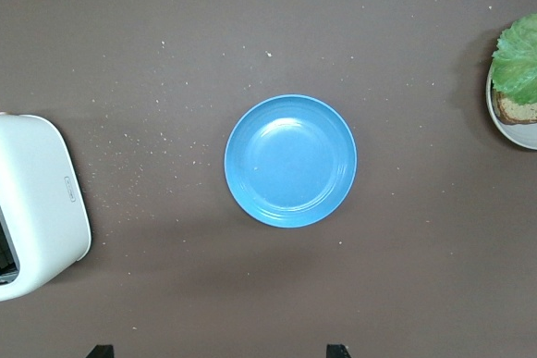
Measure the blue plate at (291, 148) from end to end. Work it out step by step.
Physical span ≈ 19.6 cm
Edges: (290, 94), (290, 227)
Apparent span = 227 − 94 = 133 px
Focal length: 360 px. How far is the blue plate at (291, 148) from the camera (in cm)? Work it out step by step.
Distance from the camera = focal length × physical span ÷ apparent span = 360 × 19.6 ÷ 133 = 53.1 cm
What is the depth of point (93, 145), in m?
0.55
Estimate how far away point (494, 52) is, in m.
0.51
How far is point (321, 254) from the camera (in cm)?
59.3
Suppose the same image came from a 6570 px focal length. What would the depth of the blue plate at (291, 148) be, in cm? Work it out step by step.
Distance from the camera = focal length × physical span ÷ apparent span = 6570 × 19.6 ÷ 133 = 968.2 cm
